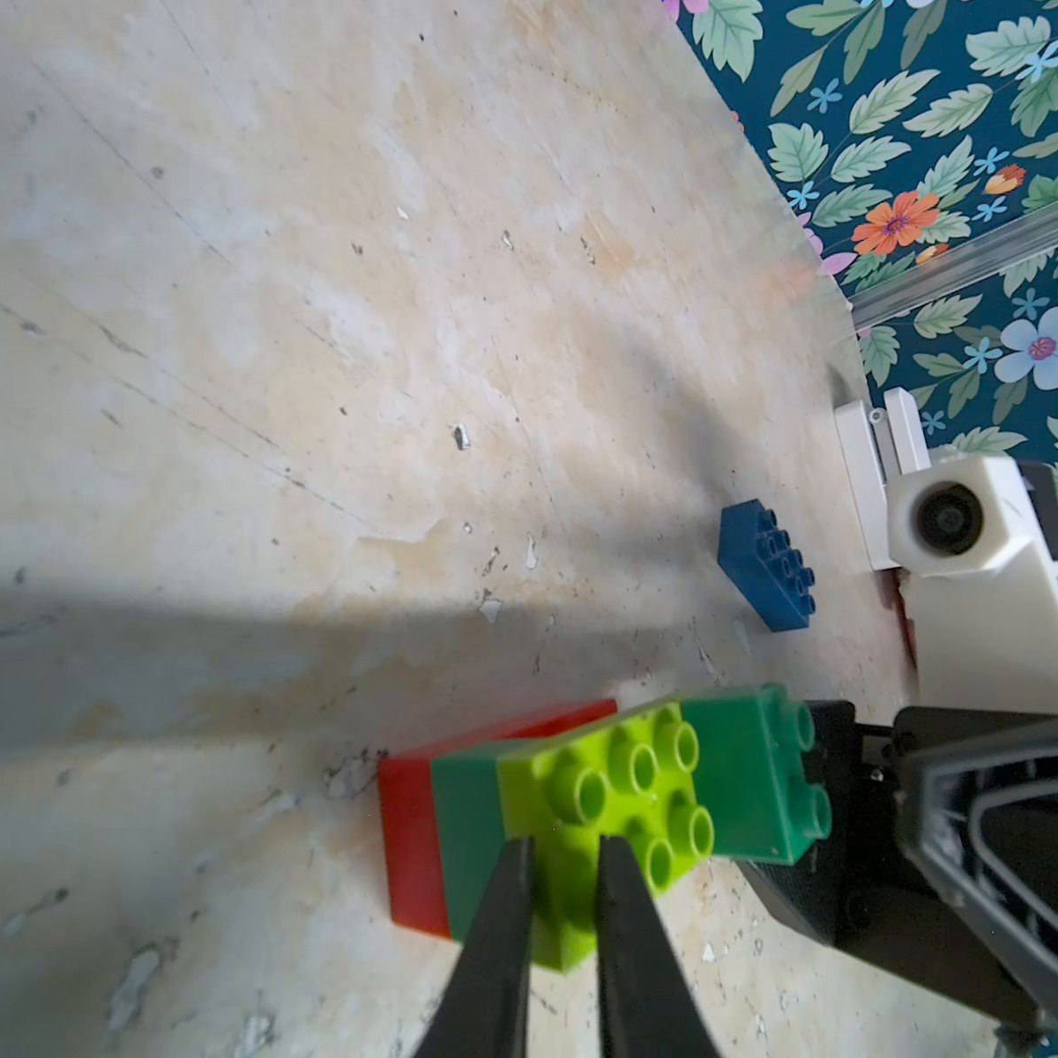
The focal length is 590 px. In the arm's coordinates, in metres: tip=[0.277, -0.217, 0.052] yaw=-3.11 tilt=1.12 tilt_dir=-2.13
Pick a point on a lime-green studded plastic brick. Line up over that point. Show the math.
Lime-green studded plastic brick: pixel (607, 787)
Where the gripper would land: (570, 867)
Error right in the picture ≈ -0.002 m
Error up in the picture ≈ 0.011 m
Picture right, in the arm's axes = (cos(yaw), sin(yaw)) = (cos(-3.11), sin(-3.11)) = (-1.000, -0.032)
Picture up, in the arm's axes = (-sin(yaw), cos(yaw)) = (0.032, -1.000)
Move = error right × picture right + error up × picture up = -0.002 × (-1.000, -0.032) + 0.011 × (0.032, -1.000) = (0.002, -0.011) m
Goal = tip + move = (0.277, -0.217) + (0.002, -0.011) = (0.279, -0.228) m
Length of the move = √(0.002² + (-0.011)²) = 0.011 m
Lined up before the move (within 0.02 m)? 0.011 < 0.02, so yes
